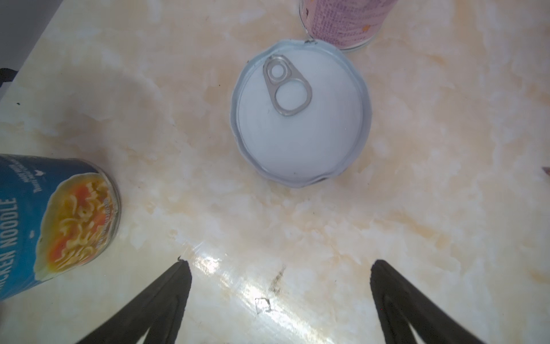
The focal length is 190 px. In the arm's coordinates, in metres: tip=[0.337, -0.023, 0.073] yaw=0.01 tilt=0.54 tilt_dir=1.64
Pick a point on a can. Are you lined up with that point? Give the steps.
Can: pixel (300, 119)
Spot straight below the gripper: (279, 235)
Error right in the image ≈ 0.013 m
Error up in the image ≈ 0.073 m
Image right, in the arm's axes = (cos(yaw), sin(yaw)) = (cos(0.01), sin(0.01)) = (1.000, 0.010)
Image up, in the arm's axes = (-sin(yaw), cos(yaw)) = (-0.010, 1.000)
Move = error right · image right + error up · image up = 0.013 · (1.000, 0.010) + 0.073 · (-0.010, 1.000) = (0.012, 0.073) m
New position = tip + move = (0.337, -0.023) + (0.012, 0.073) = (0.349, 0.050) m
Distance to move = √(0.012² + 0.073²) = 0.074 m
Lined up (within 0.02 m)? 0.074 ≥ 0.02, so no
